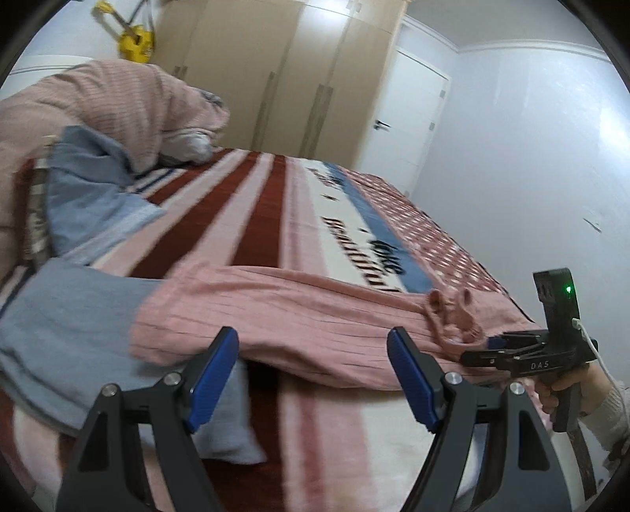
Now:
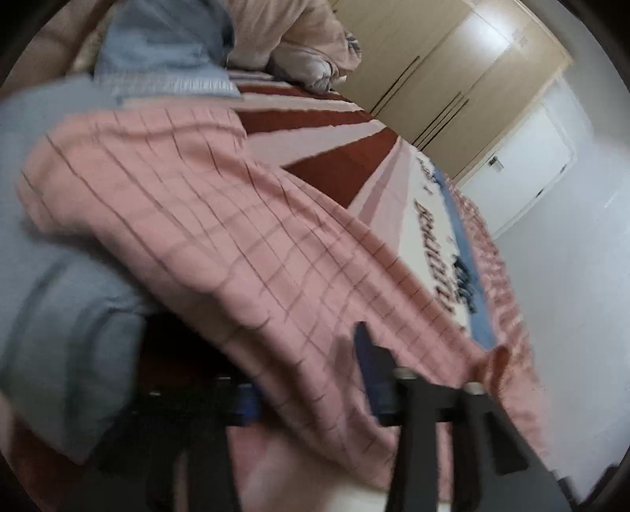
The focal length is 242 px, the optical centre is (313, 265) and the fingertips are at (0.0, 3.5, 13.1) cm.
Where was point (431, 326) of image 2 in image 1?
[367, 303]
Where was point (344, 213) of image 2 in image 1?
[279, 271]
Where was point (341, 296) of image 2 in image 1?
[306, 316]
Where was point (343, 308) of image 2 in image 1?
[311, 322]
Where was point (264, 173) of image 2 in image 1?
[236, 280]
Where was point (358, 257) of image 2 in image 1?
[303, 291]
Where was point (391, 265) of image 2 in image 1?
[325, 285]
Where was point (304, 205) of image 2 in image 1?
[262, 283]
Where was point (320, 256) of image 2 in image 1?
[284, 303]
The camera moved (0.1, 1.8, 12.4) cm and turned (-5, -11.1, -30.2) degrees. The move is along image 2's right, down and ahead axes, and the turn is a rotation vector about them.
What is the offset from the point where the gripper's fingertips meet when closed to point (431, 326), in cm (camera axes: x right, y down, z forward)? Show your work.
Same point in image 1: (367, 303)
Lens distortion: too large to triangulate
Depth ~ 18.8 cm
Right of the camera ~ 10.3 cm
Down from the camera ~ 5.3 cm
Offset = (right, down, depth) - fingertips = (10.3, 5.3, 18.8) - (0.0, 3.5, 13.1) = (10.3, 1.8, 5.7) cm
Between the fingers? no
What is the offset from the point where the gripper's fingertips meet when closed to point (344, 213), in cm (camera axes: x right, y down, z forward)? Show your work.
Same point in image 1: (279, 271)
Lens distortion: too large to triangulate
Depth ~ 18.7 cm
Right of the camera = (x - centre x) * depth / focal length = (344 - 313) * 18.7 / 242 = 2.4 cm
Down from the camera = (y - centre y) * depth / focal length = (213 - 265) * 18.7 / 242 = -4.0 cm
Offset = (right, down, depth) - fingertips = (2.4, -4.0, 18.7) - (0.0, 3.5, 13.1) = (2.4, -7.5, 5.6) cm
Between the fingers? no
